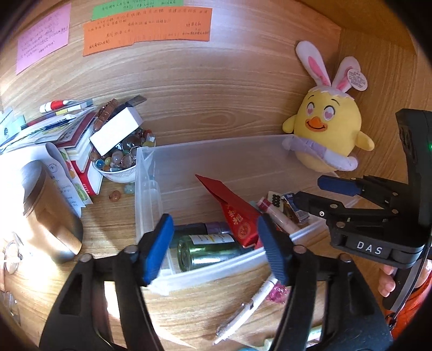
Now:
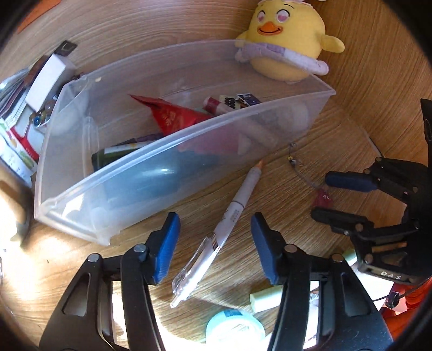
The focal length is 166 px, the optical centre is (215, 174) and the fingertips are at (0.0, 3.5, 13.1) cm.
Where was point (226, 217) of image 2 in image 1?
[262, 291]
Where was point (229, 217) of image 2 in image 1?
[264, 291]
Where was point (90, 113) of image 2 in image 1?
[154, 175]
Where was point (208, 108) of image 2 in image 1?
[261, 208]
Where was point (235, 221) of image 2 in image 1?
[267, 293]
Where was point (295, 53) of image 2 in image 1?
[333, 153]
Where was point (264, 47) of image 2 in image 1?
[309, 147]
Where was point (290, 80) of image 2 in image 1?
[324, 172]
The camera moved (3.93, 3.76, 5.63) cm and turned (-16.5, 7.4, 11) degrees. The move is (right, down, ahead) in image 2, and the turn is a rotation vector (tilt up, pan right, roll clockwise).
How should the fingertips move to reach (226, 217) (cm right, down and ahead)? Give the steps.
Match in image 1: (262, 291)
Lens distortion: too large to triangulate
Depth by eye ≈ 11.9 cm
Right of the camera = (x - centre x) × depth / focal length = (226 - 215) × 11.9 / 166 = 0.8 cm
Down from the camera = (y - centre y) × depth / focal length = (217 - 174) × 11.9 / 166 = 3.1 cm
Offset = (right, down, depth) - fingertips = (0.8, 3.1, 11.9) - (0.0, 3.5, 13.1) = (0.8, -0.4, -1.2) cm
Between the fingers? yes
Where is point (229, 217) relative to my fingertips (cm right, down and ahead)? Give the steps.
Match in image 1: (264, 291)
Lens distortion: too large to triangulate
Depth by eye ≈ 11.8 cm
Right of the camera = (x - centre x) × depth / focal length = (229 - 215) × 11.8 / 166 = 1.0 cm
Down from the camera = (y - centre y) × depth / focal length = (217 - 174) × 11.8 / 166 = 3.1 cm
Offset = (right, down, depth) - fingertips = (1.0, 3.1, 11.8) - (0.0, 3.5, 13.1) = (1.0, -0.4, -1.3) cm
Between the fingers? yes
